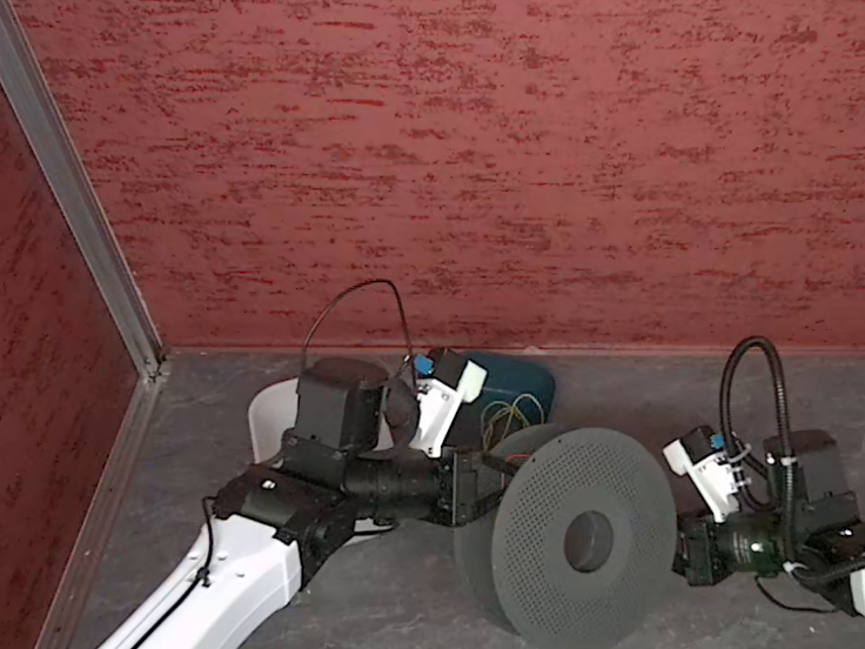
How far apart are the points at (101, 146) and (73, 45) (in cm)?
12.1
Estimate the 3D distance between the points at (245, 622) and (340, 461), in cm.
13.8
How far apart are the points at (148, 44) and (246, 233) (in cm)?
25.2
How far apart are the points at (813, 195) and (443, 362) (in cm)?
59.6
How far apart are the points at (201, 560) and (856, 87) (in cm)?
84.6
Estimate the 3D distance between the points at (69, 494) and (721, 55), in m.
0.938
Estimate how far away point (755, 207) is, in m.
1.064
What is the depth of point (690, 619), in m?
0.975
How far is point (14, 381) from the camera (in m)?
0.957
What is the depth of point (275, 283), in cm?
118.0
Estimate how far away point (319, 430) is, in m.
0.625
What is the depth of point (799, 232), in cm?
110.3
